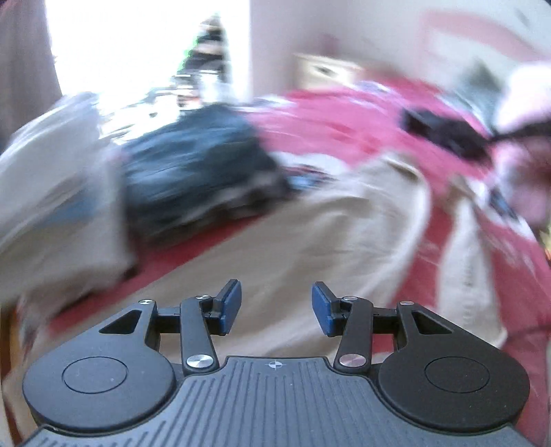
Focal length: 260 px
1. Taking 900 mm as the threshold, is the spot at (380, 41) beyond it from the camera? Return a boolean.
true
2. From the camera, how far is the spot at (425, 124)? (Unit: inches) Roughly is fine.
24 in from the camera.
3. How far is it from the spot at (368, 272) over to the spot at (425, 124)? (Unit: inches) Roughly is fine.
Around 22 in, point to point.
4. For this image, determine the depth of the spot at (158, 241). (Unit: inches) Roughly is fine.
12 in.
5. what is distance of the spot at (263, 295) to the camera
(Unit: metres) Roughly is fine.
Maybe 0.30 m.
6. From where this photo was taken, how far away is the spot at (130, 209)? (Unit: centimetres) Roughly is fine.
Approximately 30 cm.
